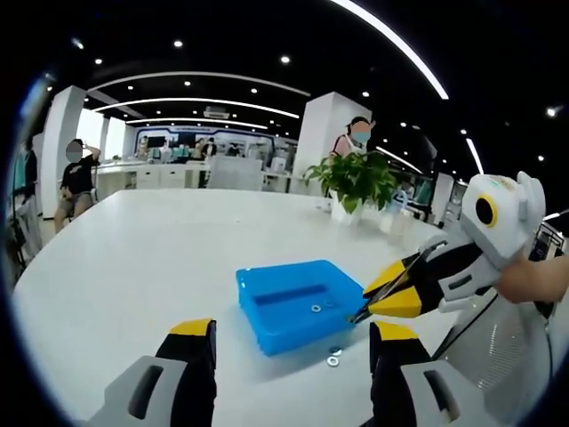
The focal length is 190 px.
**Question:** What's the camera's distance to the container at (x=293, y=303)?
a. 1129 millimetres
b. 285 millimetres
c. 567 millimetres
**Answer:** b. 285 millimetres

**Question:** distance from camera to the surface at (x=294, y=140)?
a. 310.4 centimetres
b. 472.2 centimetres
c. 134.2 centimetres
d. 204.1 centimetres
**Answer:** b. 472.2 centimetres

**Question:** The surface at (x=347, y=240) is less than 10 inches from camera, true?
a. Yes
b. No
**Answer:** b. No

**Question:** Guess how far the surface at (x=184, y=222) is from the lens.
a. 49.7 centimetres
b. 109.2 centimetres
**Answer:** a. 49.7 centimetres

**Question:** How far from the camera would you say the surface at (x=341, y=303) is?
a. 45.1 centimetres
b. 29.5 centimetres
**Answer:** b. 29.5 centimetres

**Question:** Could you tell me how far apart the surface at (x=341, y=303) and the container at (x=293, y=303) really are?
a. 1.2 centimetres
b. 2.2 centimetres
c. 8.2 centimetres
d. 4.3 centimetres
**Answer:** c. 8.2 centimetres

